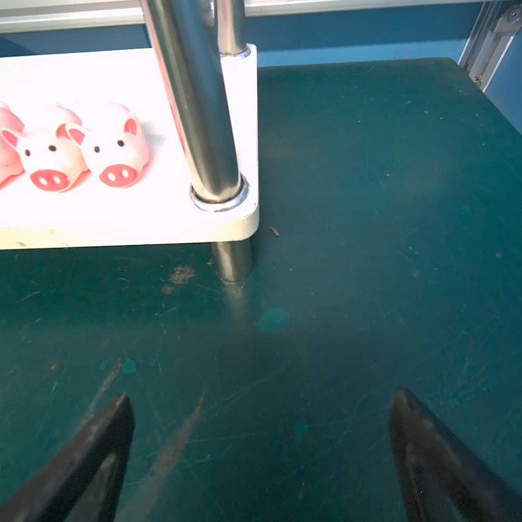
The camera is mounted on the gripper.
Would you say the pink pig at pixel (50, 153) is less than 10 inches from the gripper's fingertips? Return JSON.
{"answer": true}

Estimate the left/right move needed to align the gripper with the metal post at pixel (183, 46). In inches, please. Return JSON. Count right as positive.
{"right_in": -0.8}

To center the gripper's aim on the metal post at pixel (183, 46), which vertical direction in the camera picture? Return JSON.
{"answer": "up"}

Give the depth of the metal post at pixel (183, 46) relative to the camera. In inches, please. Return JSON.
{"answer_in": 3.8}

